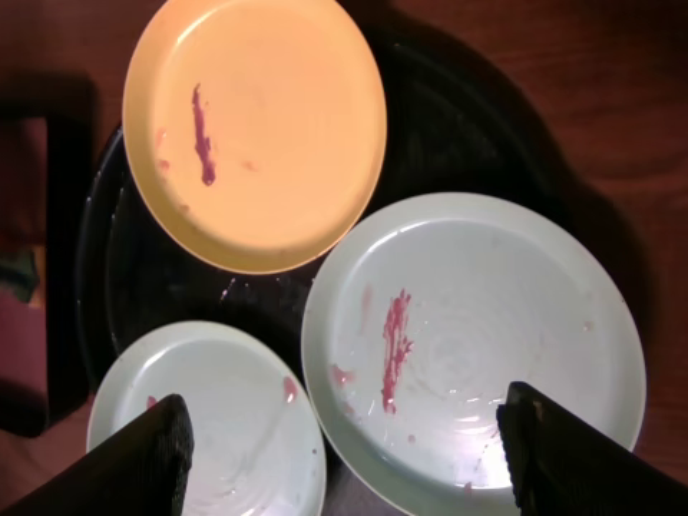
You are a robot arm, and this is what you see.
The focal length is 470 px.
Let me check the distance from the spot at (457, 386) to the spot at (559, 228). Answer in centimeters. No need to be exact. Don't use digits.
Eleven centimetres

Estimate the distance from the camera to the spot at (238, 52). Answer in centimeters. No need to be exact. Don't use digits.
Twenty-nine centimetres

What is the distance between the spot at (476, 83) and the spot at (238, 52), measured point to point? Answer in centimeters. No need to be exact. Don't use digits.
Fifteen centimetres

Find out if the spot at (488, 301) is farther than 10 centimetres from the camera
Yes

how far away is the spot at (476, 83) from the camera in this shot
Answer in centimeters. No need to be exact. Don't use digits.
Twenty-five centimetres

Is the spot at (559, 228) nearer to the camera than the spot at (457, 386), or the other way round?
The spot at (559, 228)

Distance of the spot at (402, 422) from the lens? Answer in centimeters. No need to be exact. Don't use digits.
Twenty-nine centimetres

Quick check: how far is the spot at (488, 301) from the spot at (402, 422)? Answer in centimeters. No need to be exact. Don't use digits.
Nine centimetres

